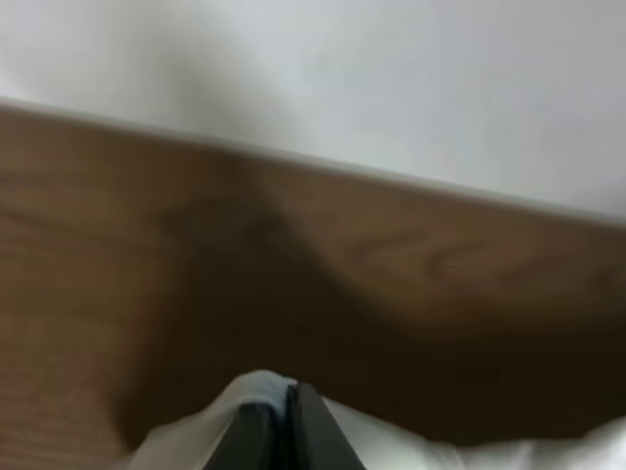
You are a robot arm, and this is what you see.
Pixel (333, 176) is 0.0 cm above the tabletop.
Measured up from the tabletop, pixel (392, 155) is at 3.8 cm.
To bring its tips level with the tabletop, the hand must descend 32.1 cm.
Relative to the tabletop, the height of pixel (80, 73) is 6.5 cm.
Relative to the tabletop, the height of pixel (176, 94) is 6.3 cm.
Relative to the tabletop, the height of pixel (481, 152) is 7.5 cm.
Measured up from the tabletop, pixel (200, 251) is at 0.0 cm.
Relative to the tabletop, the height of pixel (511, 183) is 3.4 cm.
